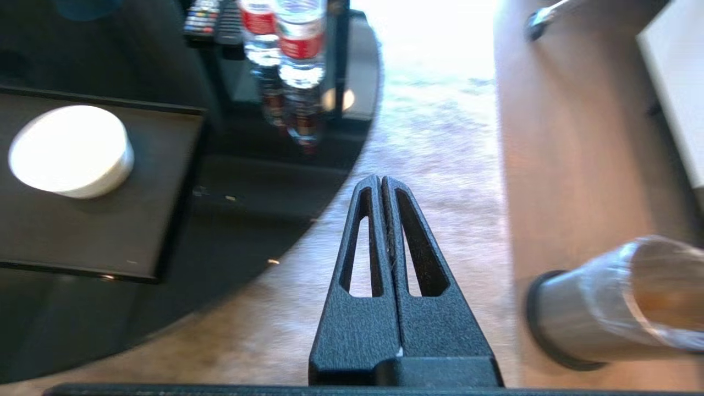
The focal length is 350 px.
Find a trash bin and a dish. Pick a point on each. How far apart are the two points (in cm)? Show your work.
Trash bin: pixel (610, 303), depth ≈ 59.2 cm
Dish: pixel (71, 152), depth ≈ 44.4 cm
Offset in the image plane ≈ 82.7 cm
Depth offset = 59.2 − 44.4 = 14.8 cm
Distance = √(offset in the image plane² + depth offset²) = √(82.7² + 14.8²) = 84.0 cm
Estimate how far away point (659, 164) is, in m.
1.09
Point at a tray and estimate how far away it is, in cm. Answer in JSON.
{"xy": [110, 230], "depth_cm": 42.2}
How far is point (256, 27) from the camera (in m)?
0.50
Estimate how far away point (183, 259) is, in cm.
41.5
